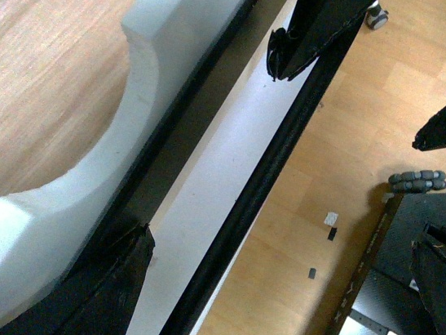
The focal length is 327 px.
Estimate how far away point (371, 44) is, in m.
1.001
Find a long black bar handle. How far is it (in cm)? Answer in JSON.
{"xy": [255, 196], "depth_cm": 10.2}
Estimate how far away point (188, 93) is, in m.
0.079
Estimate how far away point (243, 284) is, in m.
0.920
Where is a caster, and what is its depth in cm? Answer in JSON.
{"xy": [419, 180], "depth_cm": 83.5}
